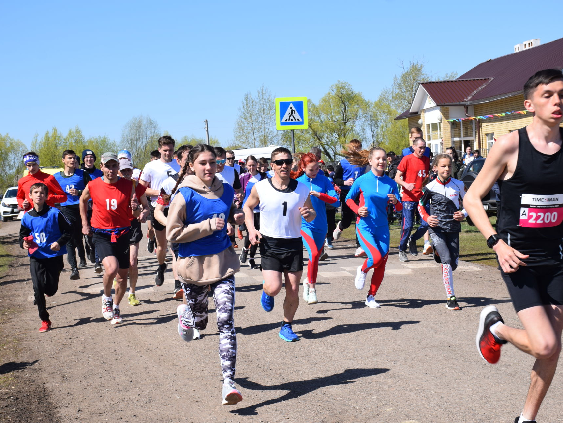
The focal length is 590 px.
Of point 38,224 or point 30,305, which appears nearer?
point 38,224

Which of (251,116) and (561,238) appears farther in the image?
(251,116)

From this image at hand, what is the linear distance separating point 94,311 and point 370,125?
61.8 metres

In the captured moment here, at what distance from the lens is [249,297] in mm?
8974

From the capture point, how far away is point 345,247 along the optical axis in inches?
562

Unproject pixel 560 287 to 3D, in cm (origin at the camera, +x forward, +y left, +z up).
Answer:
(361, -171, -47)

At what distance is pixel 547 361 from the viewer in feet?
11.7

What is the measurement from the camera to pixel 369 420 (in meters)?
4.14

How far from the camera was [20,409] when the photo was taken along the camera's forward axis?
481 cm

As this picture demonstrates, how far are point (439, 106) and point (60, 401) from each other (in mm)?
36023

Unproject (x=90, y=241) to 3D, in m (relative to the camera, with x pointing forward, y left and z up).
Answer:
(12.47, 4.06, -0.64)

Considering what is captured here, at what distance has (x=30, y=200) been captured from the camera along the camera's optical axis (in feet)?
29.5

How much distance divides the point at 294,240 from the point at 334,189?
288 centimetres

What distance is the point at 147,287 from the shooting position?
33.6ft

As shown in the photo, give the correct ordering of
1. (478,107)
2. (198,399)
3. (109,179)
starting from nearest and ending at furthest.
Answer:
(198,399), (109,179), (478,107)

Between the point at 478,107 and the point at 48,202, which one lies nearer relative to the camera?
the point at 48,202

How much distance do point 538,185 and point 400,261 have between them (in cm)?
839

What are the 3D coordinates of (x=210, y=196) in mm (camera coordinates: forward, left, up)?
(5079, 617, 125)

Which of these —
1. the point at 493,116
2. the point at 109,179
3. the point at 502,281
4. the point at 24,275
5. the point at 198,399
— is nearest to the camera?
the point at 198,399

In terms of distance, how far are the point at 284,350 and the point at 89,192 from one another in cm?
349

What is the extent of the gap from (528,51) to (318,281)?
3402cm

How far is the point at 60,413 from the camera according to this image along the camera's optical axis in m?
4.66

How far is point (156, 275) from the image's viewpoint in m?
11.1
